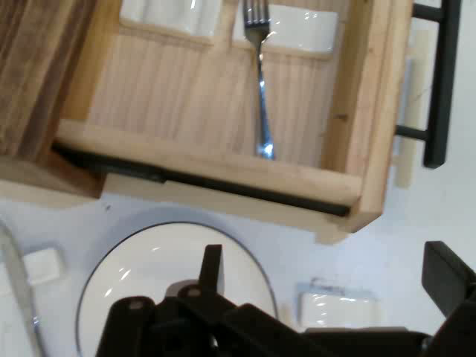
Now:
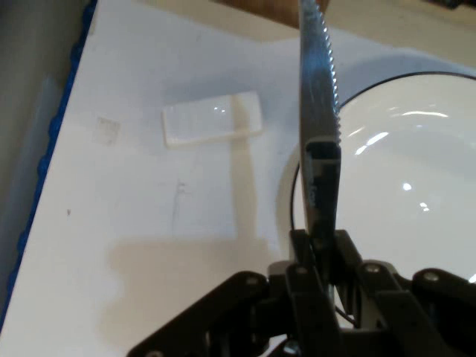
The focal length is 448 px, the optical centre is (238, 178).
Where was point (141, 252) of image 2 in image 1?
out of view
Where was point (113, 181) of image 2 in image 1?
out of view
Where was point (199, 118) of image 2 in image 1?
[8, 278]
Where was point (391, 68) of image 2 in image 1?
[154, 219]
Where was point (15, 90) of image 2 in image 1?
out of view
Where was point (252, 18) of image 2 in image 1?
[52, 194]
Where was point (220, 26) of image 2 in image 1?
[28, 203]
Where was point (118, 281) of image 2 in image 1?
out of view
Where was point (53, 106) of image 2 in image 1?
out of view
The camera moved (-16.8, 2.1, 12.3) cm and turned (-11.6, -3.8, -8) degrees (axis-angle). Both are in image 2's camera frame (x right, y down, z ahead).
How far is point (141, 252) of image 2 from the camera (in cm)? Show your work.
Match in image 1: out of view, so can't triangulate
Depth ≈ 34.5 cm
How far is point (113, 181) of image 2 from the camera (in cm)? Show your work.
Match in image 1: out of view, so can't triangulate
Depth ≈ 35.3 cm
